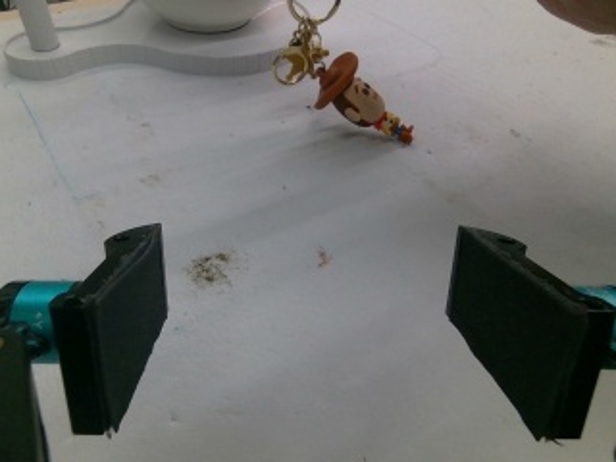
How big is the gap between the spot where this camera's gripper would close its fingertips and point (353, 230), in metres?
0.115

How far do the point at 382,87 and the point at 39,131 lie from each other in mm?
248

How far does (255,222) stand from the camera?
22.1 centimetres

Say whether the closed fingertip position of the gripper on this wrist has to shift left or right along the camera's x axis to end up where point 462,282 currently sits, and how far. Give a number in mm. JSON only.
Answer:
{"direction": "right", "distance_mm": 39}

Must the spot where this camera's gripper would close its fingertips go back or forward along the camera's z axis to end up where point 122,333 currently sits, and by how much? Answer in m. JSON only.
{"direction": "back", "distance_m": 0.039}

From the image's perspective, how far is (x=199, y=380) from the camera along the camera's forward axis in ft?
0.526

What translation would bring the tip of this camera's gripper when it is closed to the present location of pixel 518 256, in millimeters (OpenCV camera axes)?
(44, -2, -24)

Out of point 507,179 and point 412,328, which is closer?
point 412,328

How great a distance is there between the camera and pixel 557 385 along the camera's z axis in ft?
0.247

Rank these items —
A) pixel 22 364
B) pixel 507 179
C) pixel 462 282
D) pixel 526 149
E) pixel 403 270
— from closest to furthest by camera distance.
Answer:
1. pixel 22 364
2. pixel 462 282
3. pixel 403 270
4. pixel 507 179
5. pixel 526 149

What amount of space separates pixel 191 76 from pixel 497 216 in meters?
0.236

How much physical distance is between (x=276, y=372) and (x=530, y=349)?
0.351 feet

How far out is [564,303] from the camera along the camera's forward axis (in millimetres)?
75

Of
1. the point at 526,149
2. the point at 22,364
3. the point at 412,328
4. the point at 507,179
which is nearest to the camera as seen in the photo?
the point at 22,364

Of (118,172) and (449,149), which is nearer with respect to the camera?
(118,172)

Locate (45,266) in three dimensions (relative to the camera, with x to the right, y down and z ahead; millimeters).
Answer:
(-123, 17, 184)

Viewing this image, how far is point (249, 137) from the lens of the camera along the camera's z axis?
0.270m

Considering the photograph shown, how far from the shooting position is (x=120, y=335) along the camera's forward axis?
7.4 centimetres

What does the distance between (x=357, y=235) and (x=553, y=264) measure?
4.02 inches

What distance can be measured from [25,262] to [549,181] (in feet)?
0.986

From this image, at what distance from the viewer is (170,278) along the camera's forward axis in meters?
0.190

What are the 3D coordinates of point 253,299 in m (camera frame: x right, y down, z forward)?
(-0.025, 0.031, 0.188)

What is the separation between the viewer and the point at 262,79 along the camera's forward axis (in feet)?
1.056

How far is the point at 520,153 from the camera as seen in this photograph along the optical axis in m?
0.294

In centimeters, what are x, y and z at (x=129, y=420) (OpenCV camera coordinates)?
(-6.5, 6.9, 14.7)

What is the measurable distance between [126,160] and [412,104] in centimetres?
21.0

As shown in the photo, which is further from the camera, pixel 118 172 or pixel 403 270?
pixel 118 172
